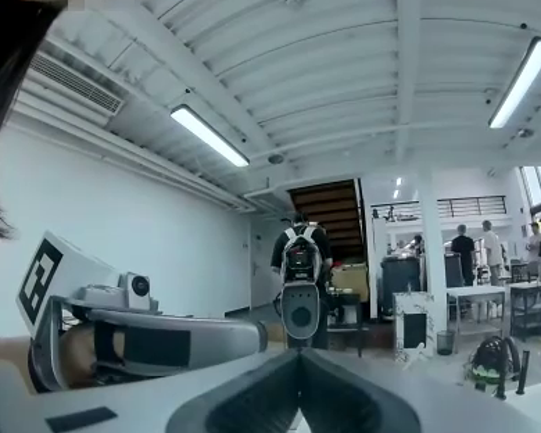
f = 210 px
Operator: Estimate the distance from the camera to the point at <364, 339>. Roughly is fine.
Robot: 2.4 m
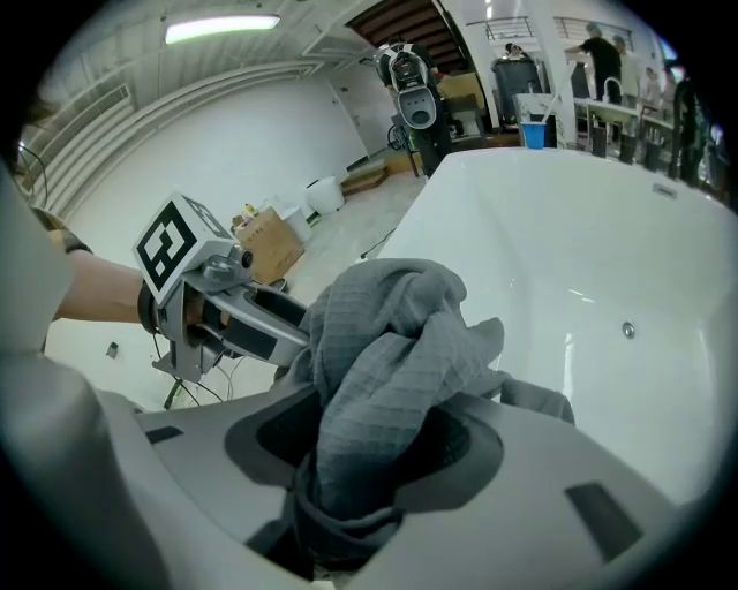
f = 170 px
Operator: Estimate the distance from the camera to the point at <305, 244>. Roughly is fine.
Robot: 2.1 m
